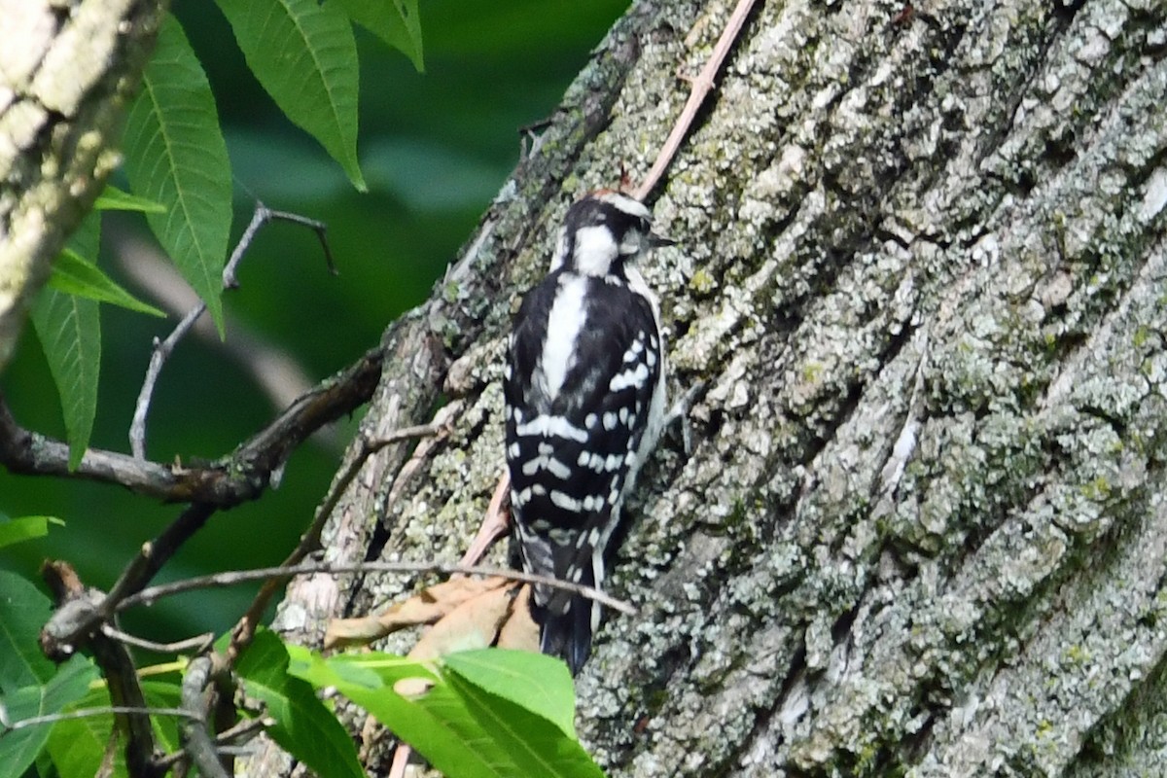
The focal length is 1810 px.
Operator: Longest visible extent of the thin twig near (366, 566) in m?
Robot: 0.137 metres.
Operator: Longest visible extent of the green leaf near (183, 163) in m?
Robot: 0.098 metres.
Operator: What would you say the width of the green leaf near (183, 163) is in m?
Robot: 0.031 metres.
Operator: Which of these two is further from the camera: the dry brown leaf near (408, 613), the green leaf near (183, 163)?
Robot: The dry brown leaf.
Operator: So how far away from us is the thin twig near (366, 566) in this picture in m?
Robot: 0.501 metres.
